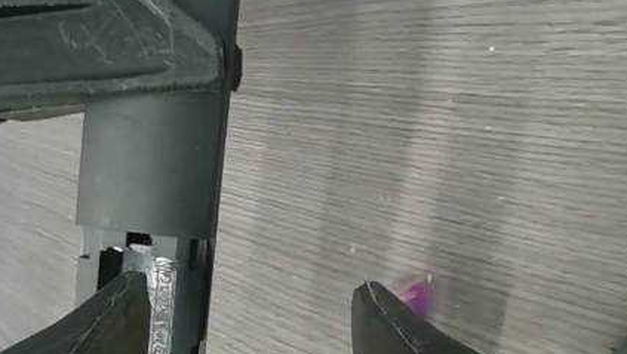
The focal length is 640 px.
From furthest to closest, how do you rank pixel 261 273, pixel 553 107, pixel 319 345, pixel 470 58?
pixel 261 273 > pixel 319 345 > pixel 470 58 > pixel 553 107

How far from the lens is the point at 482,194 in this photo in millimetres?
211

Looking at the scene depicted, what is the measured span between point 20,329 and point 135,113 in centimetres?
34.8

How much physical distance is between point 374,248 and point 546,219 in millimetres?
64

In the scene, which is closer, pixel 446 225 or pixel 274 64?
pixel 446 225

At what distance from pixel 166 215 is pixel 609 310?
4.87 inches

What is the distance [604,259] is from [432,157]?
0.066 m

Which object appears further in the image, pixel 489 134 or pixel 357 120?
pixel 357 120

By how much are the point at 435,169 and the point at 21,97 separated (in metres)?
0.134

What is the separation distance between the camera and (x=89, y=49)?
0.522 ft

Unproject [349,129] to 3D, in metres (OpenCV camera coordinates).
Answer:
(0.013, -0.018, 0.253)

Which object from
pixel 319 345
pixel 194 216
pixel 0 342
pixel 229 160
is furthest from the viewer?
pixel 0 342

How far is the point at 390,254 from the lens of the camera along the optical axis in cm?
23.2

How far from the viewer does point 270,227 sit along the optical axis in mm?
277

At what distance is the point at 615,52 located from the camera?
0.190 metres

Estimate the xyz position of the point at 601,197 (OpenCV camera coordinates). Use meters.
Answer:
(0.080, 0.006, 0.186)

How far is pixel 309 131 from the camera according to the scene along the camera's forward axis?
0.879ft

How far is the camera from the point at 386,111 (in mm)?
242

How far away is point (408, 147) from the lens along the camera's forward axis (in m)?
0.233

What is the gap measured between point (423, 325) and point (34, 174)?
1.325 ft

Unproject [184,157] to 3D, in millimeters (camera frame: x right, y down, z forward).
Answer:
(-34, -5, 166)

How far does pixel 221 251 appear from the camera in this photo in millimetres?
297

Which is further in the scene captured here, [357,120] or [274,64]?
[274,64]
